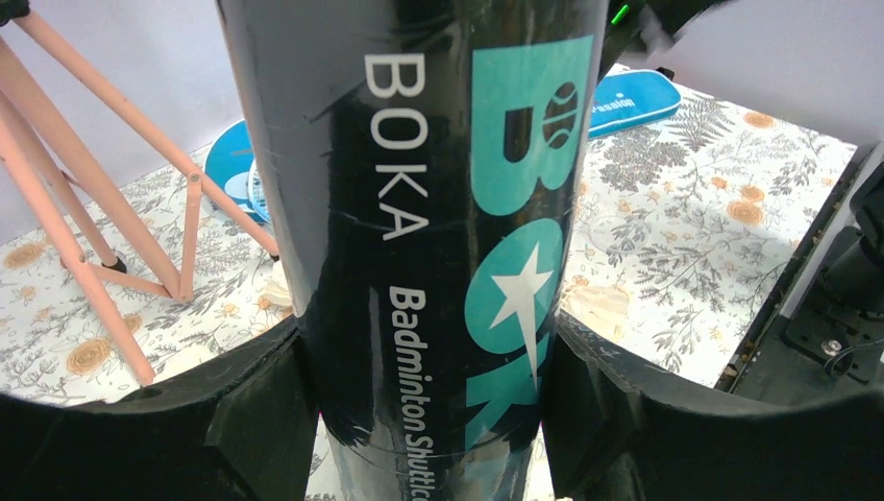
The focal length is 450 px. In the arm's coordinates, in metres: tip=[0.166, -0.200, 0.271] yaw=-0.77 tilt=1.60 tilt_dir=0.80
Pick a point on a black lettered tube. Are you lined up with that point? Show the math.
Black lettered tube: pixel (415, 99)
Going straight down, the gripper lands: below the image
Offset right in the image ≈ 0.002 m
Offset up in the image ≈ -0.028 m (measured parallel to the ground, though from here the point appears above the landing spot)
Image right, in the arm's axes = (cos(yaw), sin(yaw)) = (cos(-0.77), sin(-0.77)) = (0.718, -0.696)
Image up, in the arm's axes = (-sin(yaw), cos(yaw)) = (0.696, 0.718)
Move = offset right × image right + offset up × image up = 0.002 × (0.718, -0.696) + (-0.028) × (0.696, 0.718) = (-0.018, -0.021) m
Target = tip + move = (0.166, -0.200) + (-0.018, -0.021) = (0.148, -0.221) m
Distance to move = √((-0.018)² + (-0.021)²) = 0.028 m
Lined up (within 0.02 m)? 0.028 ≥ 0.02, so no
